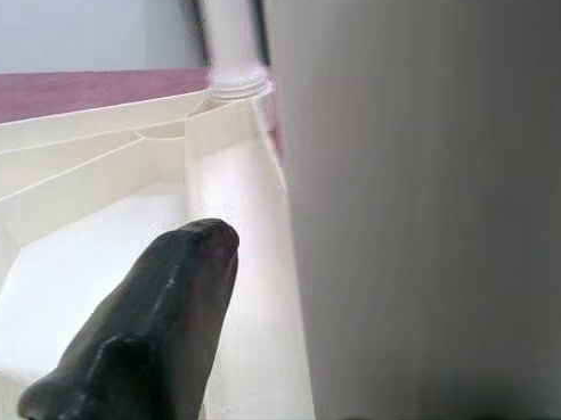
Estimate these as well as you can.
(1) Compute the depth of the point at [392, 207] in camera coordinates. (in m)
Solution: 0.065 metres
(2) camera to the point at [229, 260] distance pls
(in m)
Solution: 0.098 metres
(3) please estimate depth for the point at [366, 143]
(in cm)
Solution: 6.3 centimetres
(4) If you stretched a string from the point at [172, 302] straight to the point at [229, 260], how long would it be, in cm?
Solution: 2.8 centimetres
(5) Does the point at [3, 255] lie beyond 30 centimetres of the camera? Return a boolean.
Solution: false
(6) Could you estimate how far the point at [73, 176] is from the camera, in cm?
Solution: 25.9 centimetres
